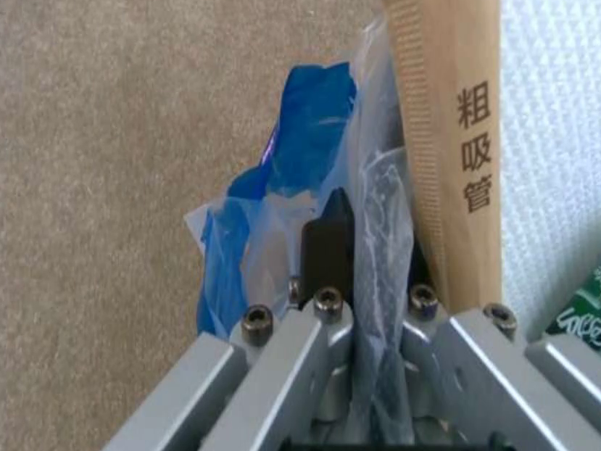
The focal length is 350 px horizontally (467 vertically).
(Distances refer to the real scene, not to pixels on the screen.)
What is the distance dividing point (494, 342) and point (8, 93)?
1.686 feet

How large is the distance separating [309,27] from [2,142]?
1.269 feet

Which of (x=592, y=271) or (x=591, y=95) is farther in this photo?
(x=592, y=271)

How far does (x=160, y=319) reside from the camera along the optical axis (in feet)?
1.169

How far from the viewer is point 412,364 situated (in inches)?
3.86

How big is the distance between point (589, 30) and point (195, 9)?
48.9 centimetres

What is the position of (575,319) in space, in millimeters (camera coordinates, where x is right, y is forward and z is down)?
(108, 132, 28)

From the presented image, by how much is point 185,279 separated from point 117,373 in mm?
87

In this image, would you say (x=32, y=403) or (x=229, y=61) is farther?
(x=229, y=61)

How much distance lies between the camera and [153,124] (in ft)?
1.386

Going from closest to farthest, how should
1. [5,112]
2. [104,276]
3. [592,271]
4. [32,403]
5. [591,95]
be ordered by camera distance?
[591,95] → [592,271] → [32,403] → [104,276] → [5,112]

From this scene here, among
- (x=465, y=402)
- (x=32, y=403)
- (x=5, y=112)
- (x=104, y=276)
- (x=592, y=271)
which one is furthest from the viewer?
(x=5, y=112)

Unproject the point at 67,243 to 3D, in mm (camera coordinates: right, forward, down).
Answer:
(-234, 365, 13)

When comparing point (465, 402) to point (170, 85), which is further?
point (170, 85)

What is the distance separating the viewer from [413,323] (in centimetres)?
9.6

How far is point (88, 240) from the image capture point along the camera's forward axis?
0.368m

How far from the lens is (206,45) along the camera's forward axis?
473mm

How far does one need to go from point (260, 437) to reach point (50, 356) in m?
0.352

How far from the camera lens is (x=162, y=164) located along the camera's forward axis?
40.8cm

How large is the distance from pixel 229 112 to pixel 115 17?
7.14 inches

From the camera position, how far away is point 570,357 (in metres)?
0.073

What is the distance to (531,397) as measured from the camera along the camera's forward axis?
0.064m

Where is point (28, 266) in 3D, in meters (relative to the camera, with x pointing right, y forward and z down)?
(-0.262, 0.352, 0.030)
